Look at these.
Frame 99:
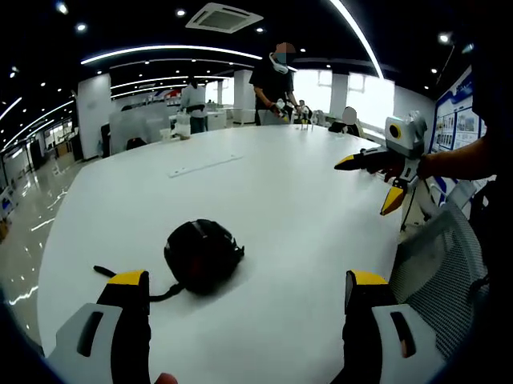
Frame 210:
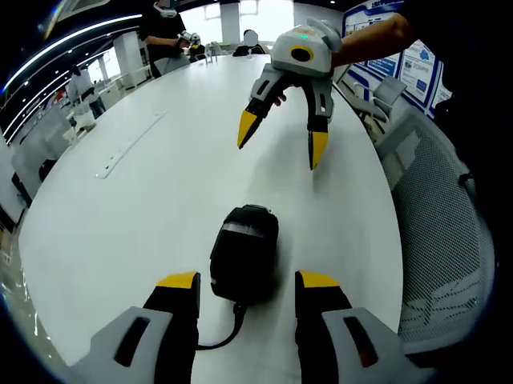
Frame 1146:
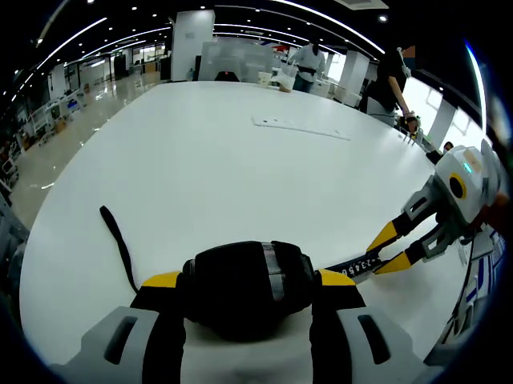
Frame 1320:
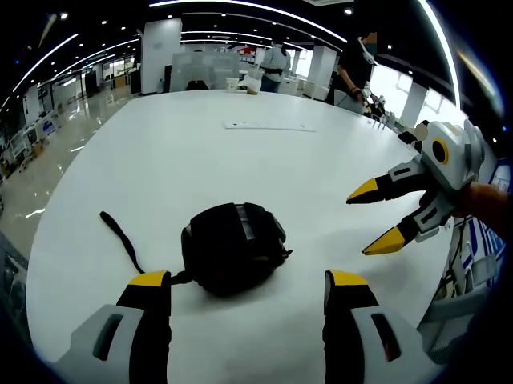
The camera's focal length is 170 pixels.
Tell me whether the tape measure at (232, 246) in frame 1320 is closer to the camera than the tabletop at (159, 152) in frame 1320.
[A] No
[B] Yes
B
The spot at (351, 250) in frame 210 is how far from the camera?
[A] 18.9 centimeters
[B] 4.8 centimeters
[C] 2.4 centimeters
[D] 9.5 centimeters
A
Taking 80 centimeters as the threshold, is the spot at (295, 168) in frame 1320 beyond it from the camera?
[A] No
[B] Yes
A
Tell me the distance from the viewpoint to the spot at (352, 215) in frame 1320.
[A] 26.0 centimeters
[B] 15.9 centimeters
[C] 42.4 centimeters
A
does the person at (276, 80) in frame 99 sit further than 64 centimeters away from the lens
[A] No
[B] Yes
B
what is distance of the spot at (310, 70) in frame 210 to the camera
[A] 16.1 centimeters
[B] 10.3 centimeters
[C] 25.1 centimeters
A
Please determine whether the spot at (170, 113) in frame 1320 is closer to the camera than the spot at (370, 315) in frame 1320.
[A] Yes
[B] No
B
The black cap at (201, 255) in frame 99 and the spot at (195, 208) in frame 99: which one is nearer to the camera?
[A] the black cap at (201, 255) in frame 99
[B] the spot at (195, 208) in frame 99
A
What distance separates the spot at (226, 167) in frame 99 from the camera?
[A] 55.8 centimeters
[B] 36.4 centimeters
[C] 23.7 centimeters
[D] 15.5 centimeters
A
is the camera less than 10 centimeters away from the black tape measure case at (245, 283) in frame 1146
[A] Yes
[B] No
A
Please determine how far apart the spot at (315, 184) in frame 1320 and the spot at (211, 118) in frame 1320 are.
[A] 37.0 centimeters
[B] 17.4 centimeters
A
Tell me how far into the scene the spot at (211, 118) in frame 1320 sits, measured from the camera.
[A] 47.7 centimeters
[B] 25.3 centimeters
A
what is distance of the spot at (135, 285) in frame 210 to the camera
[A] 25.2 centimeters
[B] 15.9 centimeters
B
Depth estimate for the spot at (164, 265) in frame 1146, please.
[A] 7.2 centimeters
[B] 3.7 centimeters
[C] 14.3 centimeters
C
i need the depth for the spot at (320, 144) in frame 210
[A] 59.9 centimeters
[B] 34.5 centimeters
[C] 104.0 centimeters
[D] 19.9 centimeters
D
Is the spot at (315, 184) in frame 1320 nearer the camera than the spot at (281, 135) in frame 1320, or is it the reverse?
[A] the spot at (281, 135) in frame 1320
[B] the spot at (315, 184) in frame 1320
B
